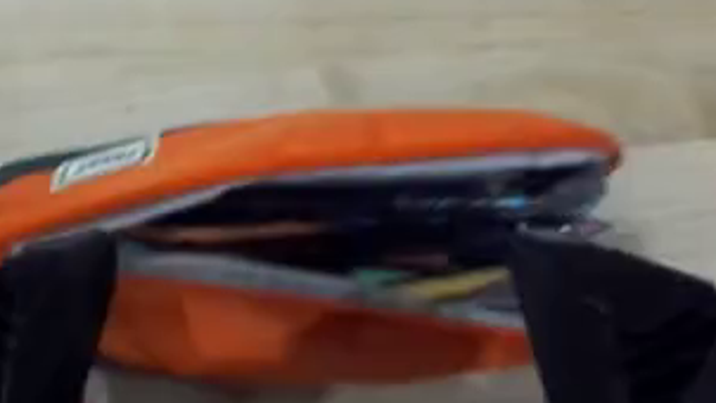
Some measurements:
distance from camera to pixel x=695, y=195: 0.35 m.
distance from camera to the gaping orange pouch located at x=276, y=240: 0.27 m.
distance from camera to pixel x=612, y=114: 0.36 m.
